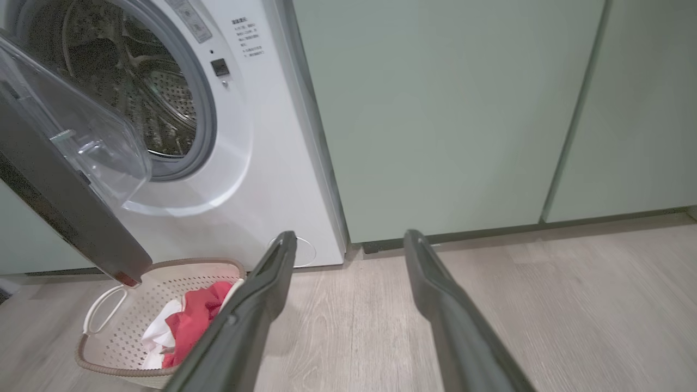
Input: What distance separates the surface at 304,104 from the camera (centimetres)?
Output: It's roughly 44.4 cm from the lens.
Input: For this image, determine the depth of the surface at 295,207. (in centimetres)
Output: I'd say 56.2 cm.
Input: whats closer to the camera the surface at 194,67 or the surface at 386,220
Output: Going with the surface at 194,67.
